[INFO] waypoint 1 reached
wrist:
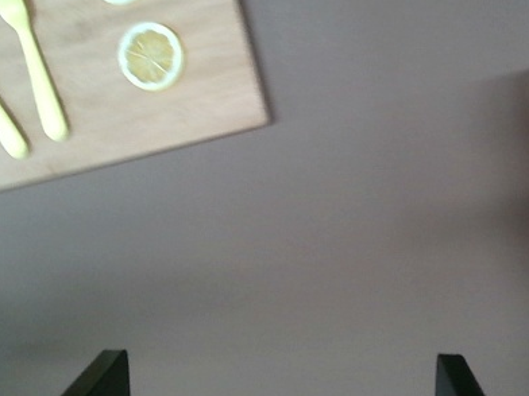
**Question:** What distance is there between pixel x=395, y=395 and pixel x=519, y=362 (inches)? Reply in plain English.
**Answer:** From pixel x=395, y=395 to pixel x=519, y=362 it is 4.9 inches.

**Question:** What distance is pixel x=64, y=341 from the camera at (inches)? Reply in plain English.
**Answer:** The camera is separated from pixel x=64, y=341 by 22.9 inches.

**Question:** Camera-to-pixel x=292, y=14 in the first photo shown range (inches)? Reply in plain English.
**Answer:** Along the camera's viewing axis, pixel x=292, y=14 in the first photo shown is 17.5 inches out.

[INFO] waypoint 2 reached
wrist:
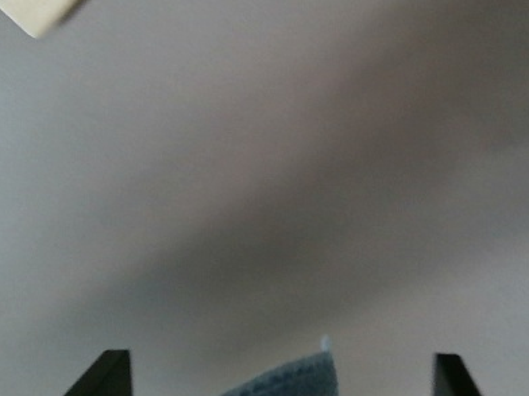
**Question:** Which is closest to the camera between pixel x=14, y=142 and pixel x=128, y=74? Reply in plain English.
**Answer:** In the comparison between pixel x=14, y=142 and pixel x=128, y=74, the closer to the camera is pixel x=128, y=74.

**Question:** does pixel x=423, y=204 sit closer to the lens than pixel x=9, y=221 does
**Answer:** Yes

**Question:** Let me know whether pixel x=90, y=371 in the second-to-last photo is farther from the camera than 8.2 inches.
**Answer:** No

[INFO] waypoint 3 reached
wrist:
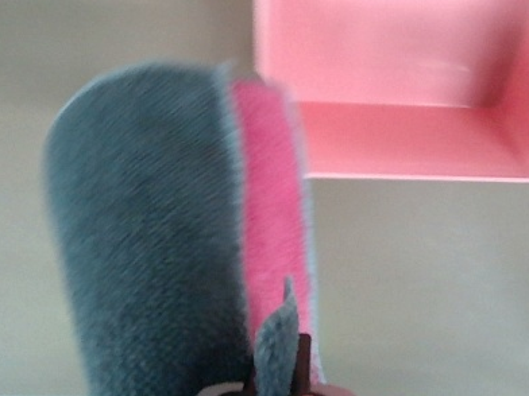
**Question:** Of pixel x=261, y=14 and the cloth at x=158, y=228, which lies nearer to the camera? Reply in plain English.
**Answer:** Of pixel x=261, y=14 and the cloth at x=158, y=228, the camera is closer to the cloth at x=158, y=228.

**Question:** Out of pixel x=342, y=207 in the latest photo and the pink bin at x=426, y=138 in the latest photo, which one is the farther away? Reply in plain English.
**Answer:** Of the two, pixel x=342, y=207 in the latest photo and the pink bin at x=426, y=138 in the latest photo, the farther is pixel x=342, y=207 in the latest photo.

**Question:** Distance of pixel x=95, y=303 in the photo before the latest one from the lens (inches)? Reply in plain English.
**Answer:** Pixel x=95, y=303 in the photo before the latest one appears at a camera distance of 17.1 inches.

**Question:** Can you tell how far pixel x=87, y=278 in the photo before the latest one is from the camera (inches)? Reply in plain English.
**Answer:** The distance from the camera to pixel x=87, y=278 in the photo before the latest one is 16.4 inches.

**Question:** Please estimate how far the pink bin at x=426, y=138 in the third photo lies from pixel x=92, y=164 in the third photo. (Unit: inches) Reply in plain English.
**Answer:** Straight-line distance, the pink bin at x=426, y=138 in the third photo to pixel x=92, y=164 in the third photo: 13.6 inches.

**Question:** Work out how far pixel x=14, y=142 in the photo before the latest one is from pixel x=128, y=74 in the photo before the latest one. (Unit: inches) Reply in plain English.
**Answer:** In the real scene, pixel x=14, y=142 in the photo before the latest one and pixel x=128, y=74 in the photo before the latest one are separated by 4.1 inches, point to point.

